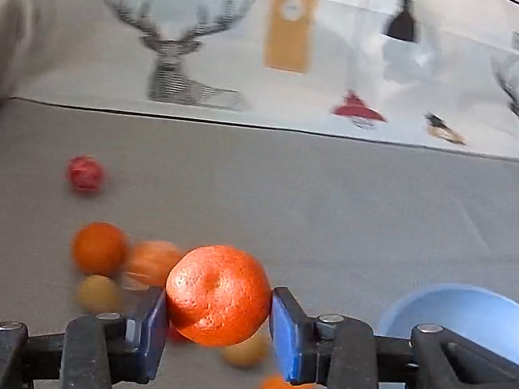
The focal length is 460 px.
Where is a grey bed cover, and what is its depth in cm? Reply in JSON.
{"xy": [417, 209], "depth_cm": 44.1}
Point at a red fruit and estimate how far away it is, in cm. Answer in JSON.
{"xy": [84, 174], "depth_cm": 35.6}
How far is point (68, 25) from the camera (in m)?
0.527
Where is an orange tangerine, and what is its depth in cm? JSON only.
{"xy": [217, 293], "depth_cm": 14.1}
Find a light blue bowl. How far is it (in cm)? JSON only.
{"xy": [496, 330], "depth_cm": 30.6}
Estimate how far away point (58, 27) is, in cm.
52.3
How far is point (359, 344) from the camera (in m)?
0.089
